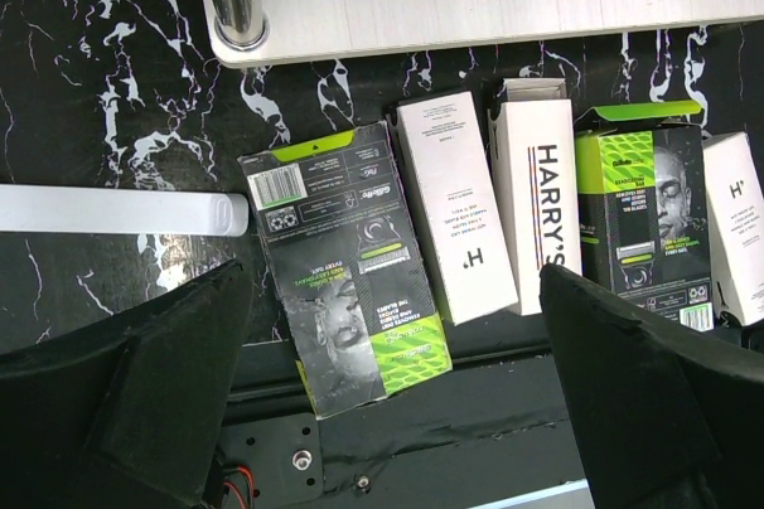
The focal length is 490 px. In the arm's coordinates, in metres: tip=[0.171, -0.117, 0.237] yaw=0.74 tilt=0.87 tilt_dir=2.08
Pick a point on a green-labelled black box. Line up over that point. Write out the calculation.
Green-labelled black box: at (639, 156)
Going straight down, the gripper lands at: (331, 232)
Error right in the image ~ 0.234 m
Error up in the image ~ 0.057 m
Image right, in the arm's axes = (cos(yaw), sin(yaw)) = (cos(0.74), sin(0.74)) = (0.738, 0.674)
Image up, in the arm's axes = (-sin(yaw), cos(yaw)) = (-0.674, 0.738)
Move = error right * image right + error up * image up = 0.234 * (0.738, 0.674) + 0.057 * (-0.674, 0.738) = (0.134, 0.200) m
Target = tip + move = (0.171, -0.117) + (0.134, 0.200) = (0.305, 0.083) m
Length of the move = sqrt(0.134**2 + 0.200**2) = 0.241 m
Lined up already (within 0.02 m)? 0.241 >= 0.02, so no
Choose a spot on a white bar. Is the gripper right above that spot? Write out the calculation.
White bar: at (29, 207)
Going straight down, the gripper lands at: (331, 232)
Error right in the image ~ -0.185 m
Error up in the image ~ 0.014 m
Image right, in the arm's axes = (cos(yaw), sin(yaw)) = (cos(0.74), sin(0.74)) = (0.738, 0.674)
Image up, in the arm's axes = (-sin(yaw), cos(yaw)) = (-0.674, 0.738)
Move = error right * image right + error up * image up = -0.185 * (0.738, 0.674) + 0.014 * (-0.674, 0.738) = (-0.146, -0.114) m
Target = tip + move = (0.171, -0.117) + (-0.146, -0.114) = (0.025, -0.231) m
Length of the move = sqrt((-0.146)**2 + (-0.114)**2) = 0.185 m
Lined up (within 0.02 m)? 0.185 >= 0.02, so no
